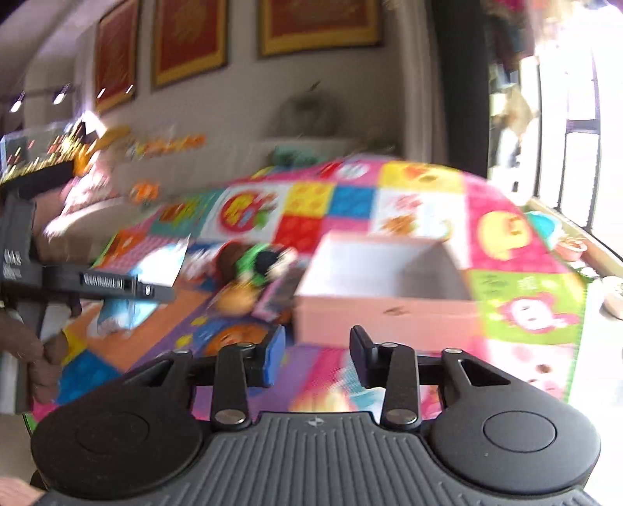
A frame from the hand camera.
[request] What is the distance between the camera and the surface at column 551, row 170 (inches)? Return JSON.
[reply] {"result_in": 94.0}
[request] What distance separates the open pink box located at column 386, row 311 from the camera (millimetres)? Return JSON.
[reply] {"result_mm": 287}
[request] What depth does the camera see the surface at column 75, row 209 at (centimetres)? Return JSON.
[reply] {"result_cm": 146.5}
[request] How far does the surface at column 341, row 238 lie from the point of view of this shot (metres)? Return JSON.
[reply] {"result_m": 0.461}
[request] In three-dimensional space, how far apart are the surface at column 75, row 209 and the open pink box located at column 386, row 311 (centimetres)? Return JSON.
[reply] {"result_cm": 214.1}
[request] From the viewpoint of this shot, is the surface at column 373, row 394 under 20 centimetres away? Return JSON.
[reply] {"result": false}
